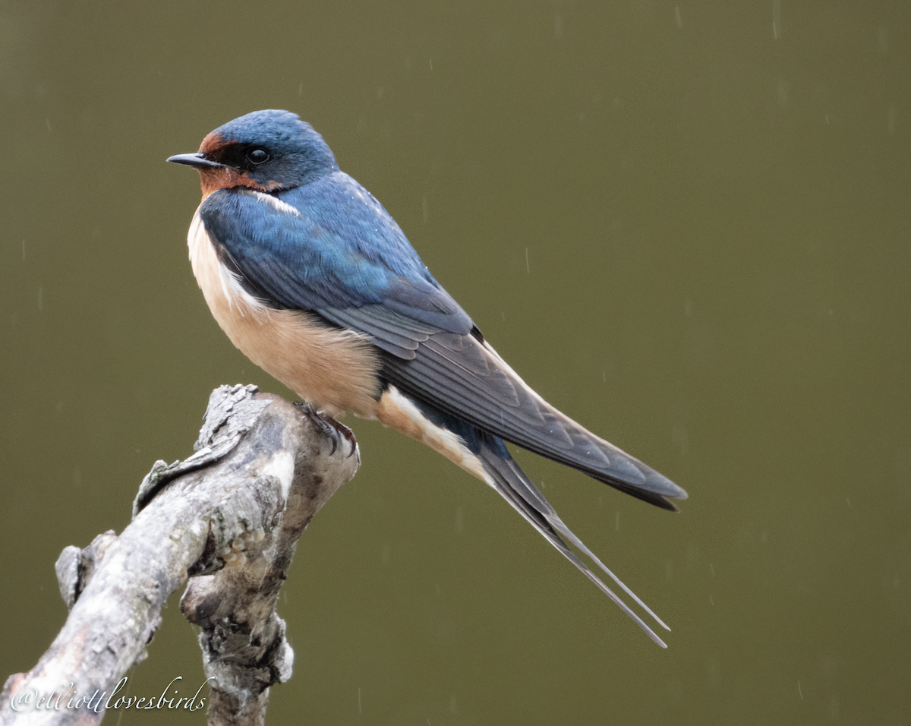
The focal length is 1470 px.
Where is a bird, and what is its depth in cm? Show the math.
Location: (378, 324)
Edges: (188, 153), (666, 626)
Size in the image = √((666 − 188)² + (626 − 153)²) = 672 px
True size ≈ 16.0 cm
Distance from the camera = focal length × true size / size in the image = 1470 × 16.0 / 672 = 35.0 cm
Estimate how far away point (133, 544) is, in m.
0.25
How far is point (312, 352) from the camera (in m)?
0.35
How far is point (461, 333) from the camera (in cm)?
35.2
